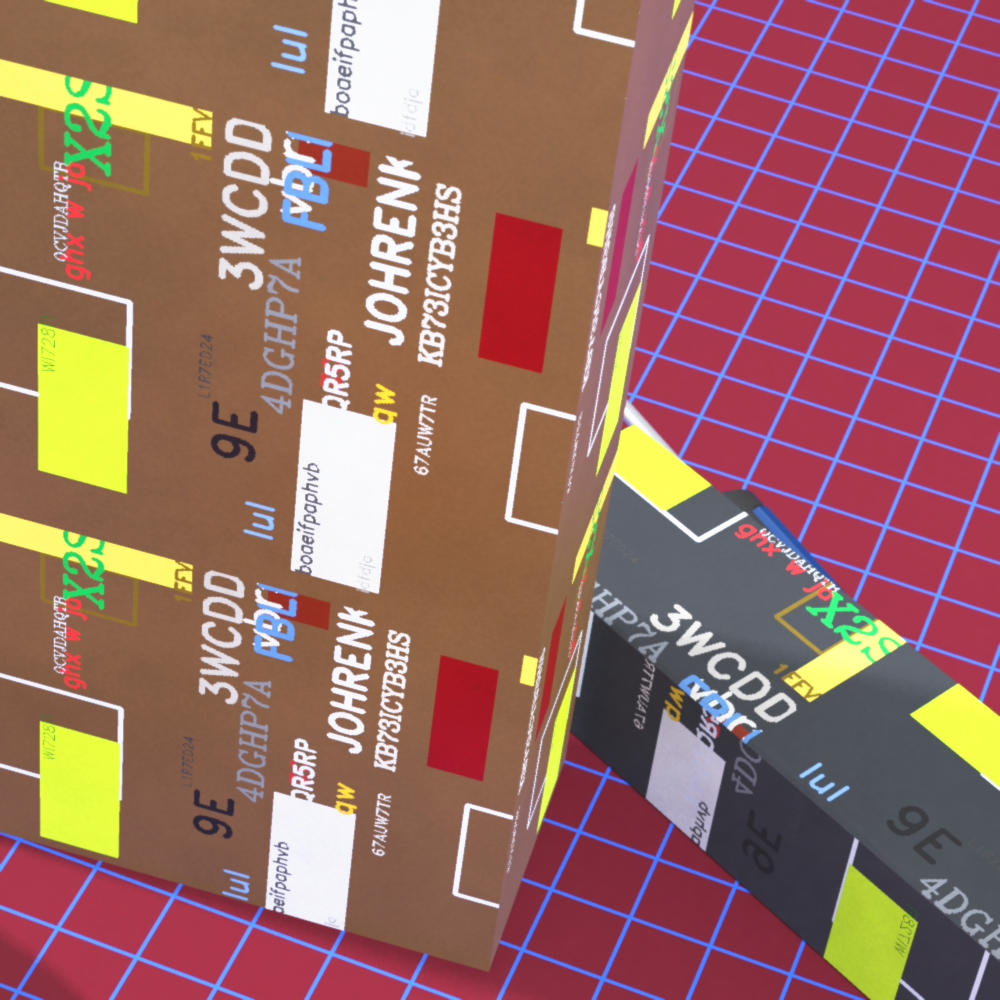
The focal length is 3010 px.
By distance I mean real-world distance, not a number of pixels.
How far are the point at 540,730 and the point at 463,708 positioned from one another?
0.027 metres

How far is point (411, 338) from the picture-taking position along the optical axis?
46.4 centimetres

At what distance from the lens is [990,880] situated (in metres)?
0.541

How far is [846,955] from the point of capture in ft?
1.849

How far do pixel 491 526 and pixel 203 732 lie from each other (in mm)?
82

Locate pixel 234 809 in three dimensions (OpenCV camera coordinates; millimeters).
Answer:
(-48, 56, 549)

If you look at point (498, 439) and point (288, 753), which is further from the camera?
point (288, 753)

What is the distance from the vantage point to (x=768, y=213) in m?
0.741

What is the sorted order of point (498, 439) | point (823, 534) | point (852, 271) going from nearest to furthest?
point (498, 439) → point (823, 534) → point (852, 271)

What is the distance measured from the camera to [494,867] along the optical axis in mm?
539

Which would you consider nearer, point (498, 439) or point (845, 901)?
point (498, 439)

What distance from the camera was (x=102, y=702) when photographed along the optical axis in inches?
21.23

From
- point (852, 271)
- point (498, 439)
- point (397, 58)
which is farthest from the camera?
point (852, 271)

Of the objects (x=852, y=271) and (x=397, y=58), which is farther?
(x=852, y=271)

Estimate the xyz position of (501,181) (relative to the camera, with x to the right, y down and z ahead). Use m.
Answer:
(0.000, -0.047, 0.440)

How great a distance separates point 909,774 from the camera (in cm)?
55.8

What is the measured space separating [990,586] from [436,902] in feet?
0.538

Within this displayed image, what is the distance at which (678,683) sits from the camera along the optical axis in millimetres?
570

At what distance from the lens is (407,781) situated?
531 millimetres

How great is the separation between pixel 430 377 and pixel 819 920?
0.509 feet

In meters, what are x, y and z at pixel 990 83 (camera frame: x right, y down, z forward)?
(0.129, -0.110, 0.792)

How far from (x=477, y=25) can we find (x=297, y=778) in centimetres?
16.7

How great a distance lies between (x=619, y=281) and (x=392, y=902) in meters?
0.139
